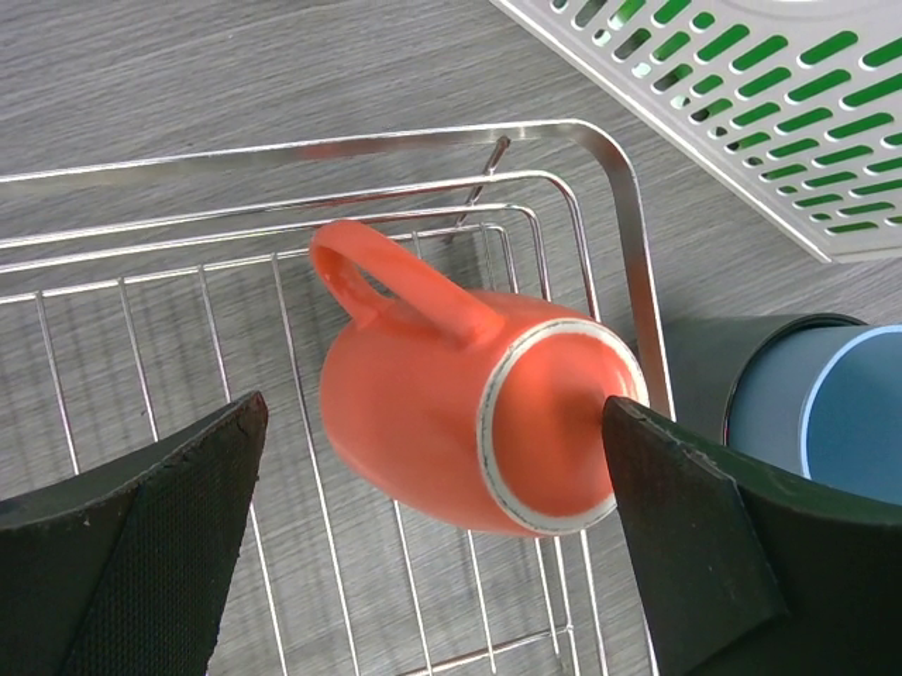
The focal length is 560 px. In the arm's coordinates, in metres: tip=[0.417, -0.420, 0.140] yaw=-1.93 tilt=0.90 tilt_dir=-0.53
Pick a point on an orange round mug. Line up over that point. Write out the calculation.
Orange round mug: pixel (461, 397)
Going straight down, the gripper lands at: (440, 408)
Error right in the image ≈ 0.003 m
Error up in the image ≈ 0.004 m
Image right, in the arm's axes = (cos(yaw), sin(yaw)) = (cos(-1.93), sin(-1.93)) = (-0.352, -0.936)
Image up, in the arm's axes = (-sin(yaw), cos(yaw)) = (0.936, -0.352)
Move = error right * image right + error up * image up = 0.003 * (-0.352, -0.936) + 0.004 * (0.936, -0.352) = (0.003, -0.004) m
New position = tip + move = (0.417, -0.420) + (0.003, -0.004) = (0.420, -0.424) m
Length of the move = sqrt(0.003^2 + (-0.004)^2) = 0.005 m
Lined up already (within 0.02 m)? 0.005 < 0.02, so yes
